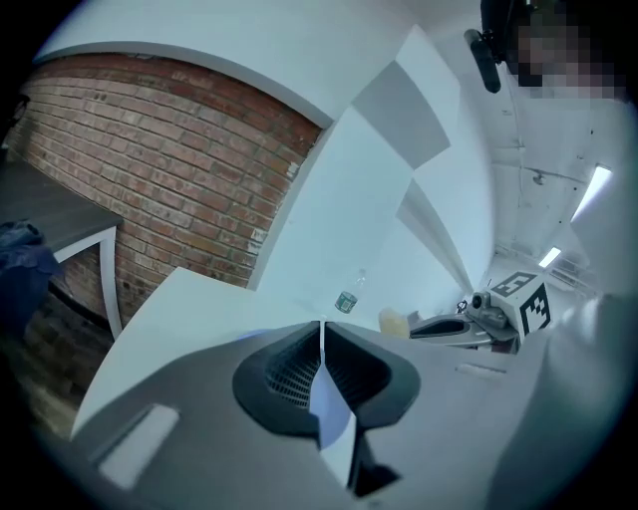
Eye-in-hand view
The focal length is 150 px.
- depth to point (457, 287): 208.5 cm
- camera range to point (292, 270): 50.5 cm
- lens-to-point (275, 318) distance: 40.2 cm
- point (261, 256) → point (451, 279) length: 248.0 cm
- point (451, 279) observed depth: 177.4 cm
